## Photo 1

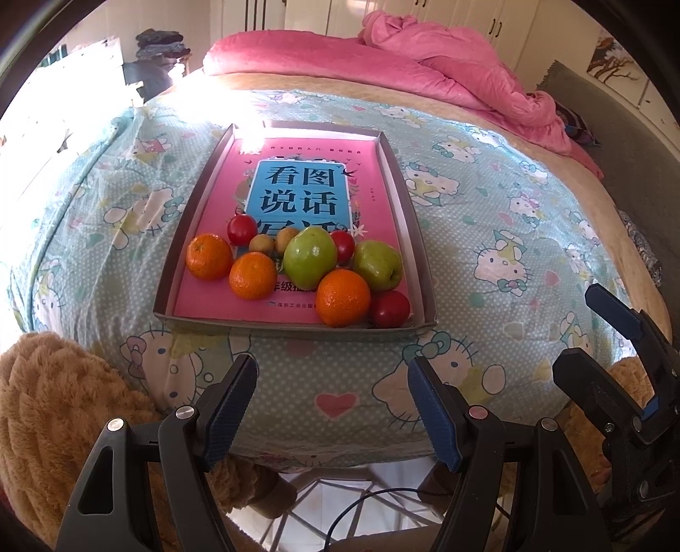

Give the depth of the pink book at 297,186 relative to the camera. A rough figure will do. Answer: Approximately 11 inches.
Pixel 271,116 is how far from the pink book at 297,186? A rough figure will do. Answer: Approximately 9 inches.
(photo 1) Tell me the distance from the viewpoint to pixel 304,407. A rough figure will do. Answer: Approximately 7 inches.
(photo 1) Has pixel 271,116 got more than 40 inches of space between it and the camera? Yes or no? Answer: No.
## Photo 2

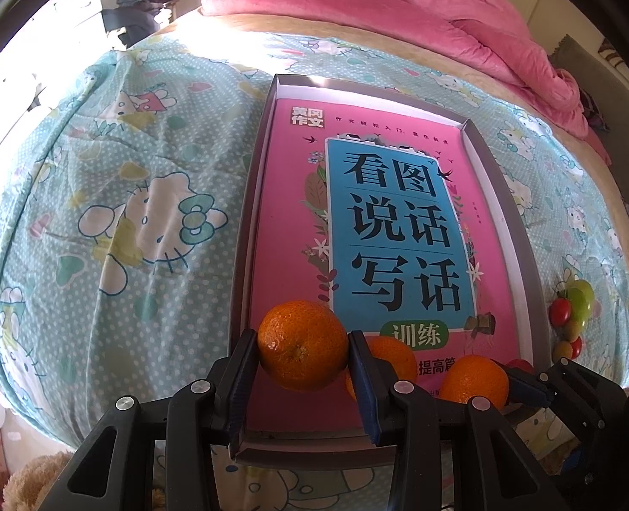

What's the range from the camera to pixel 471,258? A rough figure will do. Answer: Approximately 7 inches.
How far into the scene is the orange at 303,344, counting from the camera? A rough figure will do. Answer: Approximately 4 inches.
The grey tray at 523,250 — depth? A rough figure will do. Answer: Approximately 7 inches.
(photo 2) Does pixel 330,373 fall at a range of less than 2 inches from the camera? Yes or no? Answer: No.
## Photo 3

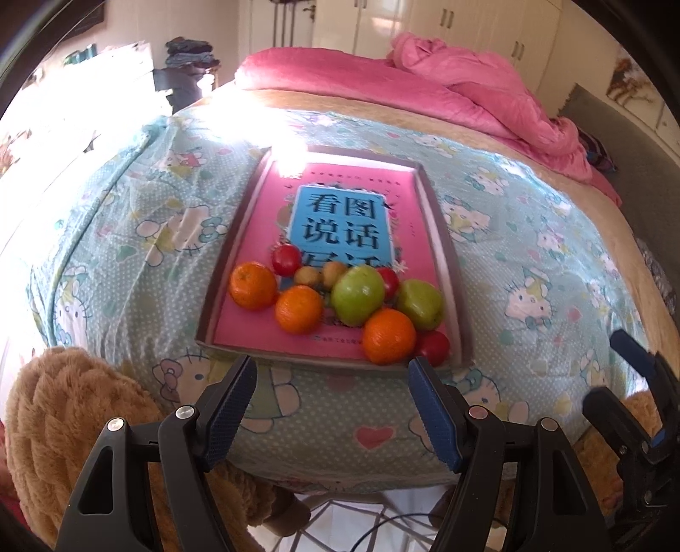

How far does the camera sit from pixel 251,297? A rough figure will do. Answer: Approximately 8 inches.
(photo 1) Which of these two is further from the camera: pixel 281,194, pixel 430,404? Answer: Pixel 281,194.
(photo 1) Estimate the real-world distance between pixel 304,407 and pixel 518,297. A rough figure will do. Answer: Approximately 11 inches.
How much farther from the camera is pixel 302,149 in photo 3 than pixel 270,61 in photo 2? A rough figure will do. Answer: 2 inches.
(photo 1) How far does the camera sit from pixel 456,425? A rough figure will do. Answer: Approximately 3 inches.
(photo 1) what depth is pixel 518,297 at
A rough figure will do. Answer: Approximately 10 inches.
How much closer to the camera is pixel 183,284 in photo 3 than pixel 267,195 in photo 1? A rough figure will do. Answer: 2 inches.
